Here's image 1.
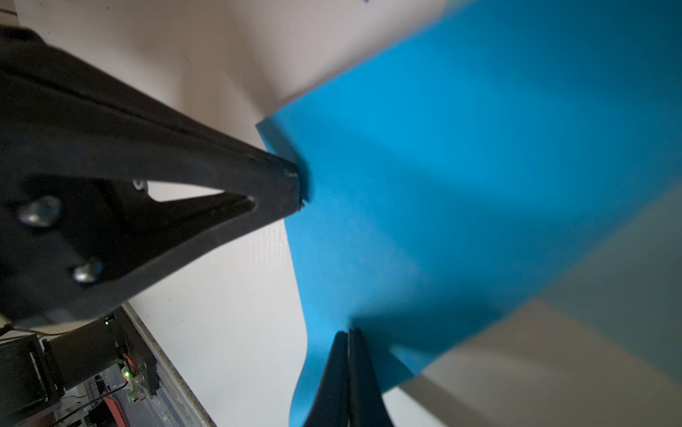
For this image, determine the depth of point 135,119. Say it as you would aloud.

Six centimetres

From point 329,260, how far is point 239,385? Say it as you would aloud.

Fifteen centimetres

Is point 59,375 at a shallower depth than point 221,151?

No

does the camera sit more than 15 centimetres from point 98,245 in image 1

No

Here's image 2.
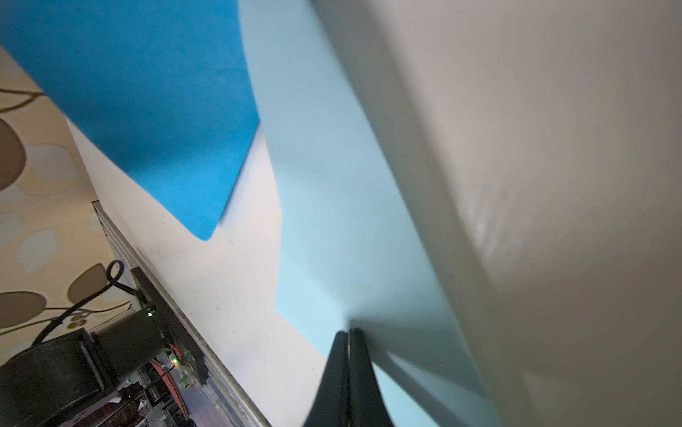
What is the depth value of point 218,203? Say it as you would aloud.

Twelve centimetres

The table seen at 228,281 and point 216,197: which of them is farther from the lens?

The table seen at 228,281

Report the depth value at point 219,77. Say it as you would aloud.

Eight centimetres

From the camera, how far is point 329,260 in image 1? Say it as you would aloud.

Ten centimetres

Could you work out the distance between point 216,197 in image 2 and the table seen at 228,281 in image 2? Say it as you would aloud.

Seven centimetres

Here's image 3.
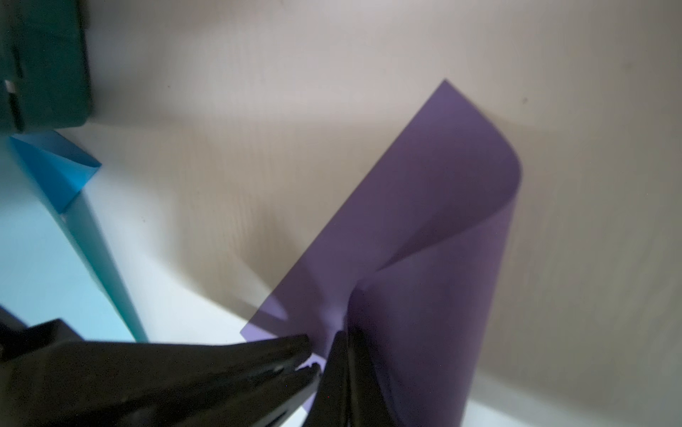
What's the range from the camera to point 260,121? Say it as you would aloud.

Eight centimetres

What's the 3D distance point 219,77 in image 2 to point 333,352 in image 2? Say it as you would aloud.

Nine centimetres

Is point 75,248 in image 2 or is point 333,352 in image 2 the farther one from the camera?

Point 75,248 in image 2

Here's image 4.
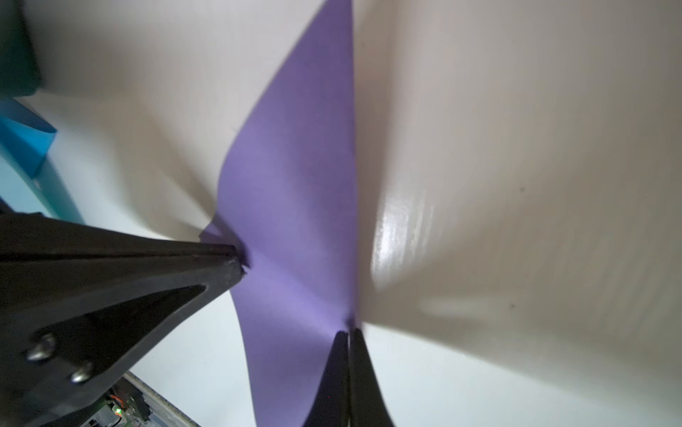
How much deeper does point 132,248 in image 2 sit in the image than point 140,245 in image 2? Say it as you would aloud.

Five centimetres

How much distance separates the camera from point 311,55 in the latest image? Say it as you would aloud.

Six centimetres

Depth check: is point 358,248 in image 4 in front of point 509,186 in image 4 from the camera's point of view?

No

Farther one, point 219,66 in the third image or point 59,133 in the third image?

Point 59,133 in the third image

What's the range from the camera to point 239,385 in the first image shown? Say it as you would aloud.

Seventeen centimetres

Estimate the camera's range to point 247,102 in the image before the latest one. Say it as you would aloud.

Eight centimetres

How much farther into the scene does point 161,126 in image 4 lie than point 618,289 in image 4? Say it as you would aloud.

Four centimetres

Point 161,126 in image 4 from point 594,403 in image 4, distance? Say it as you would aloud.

Eighteen centimetres

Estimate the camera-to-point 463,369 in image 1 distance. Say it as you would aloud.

Seven centimetres

